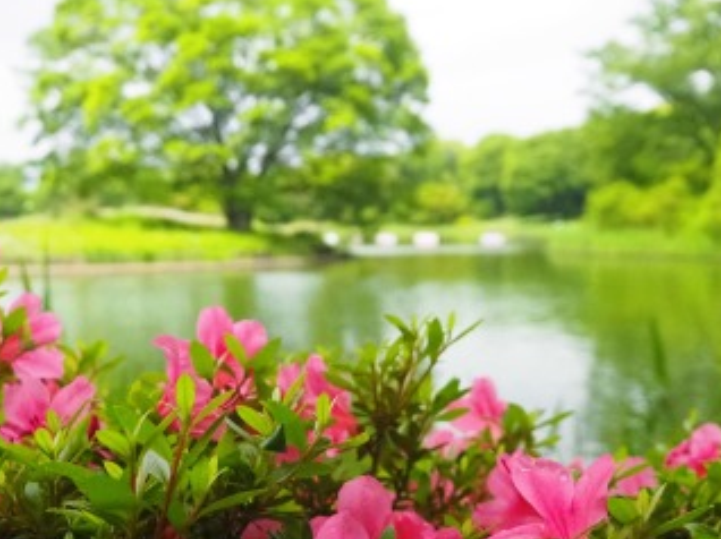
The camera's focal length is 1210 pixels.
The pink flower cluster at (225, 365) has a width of 4.7 cm.
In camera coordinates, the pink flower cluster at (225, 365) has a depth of 48.1 cm.
